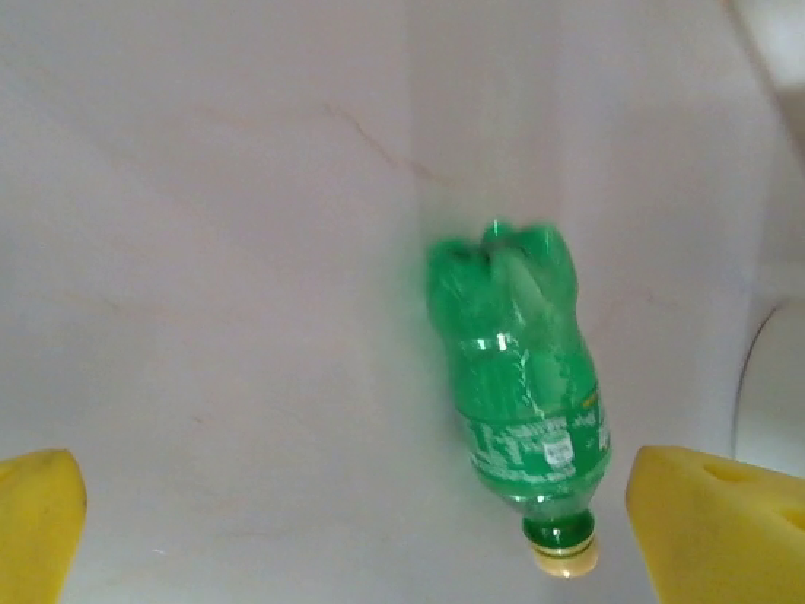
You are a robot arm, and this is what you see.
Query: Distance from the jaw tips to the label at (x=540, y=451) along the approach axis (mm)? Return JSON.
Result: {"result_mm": 98}
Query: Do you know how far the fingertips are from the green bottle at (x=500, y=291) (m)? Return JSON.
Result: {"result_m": 0.136}
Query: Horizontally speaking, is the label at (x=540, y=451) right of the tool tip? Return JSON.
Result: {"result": true}
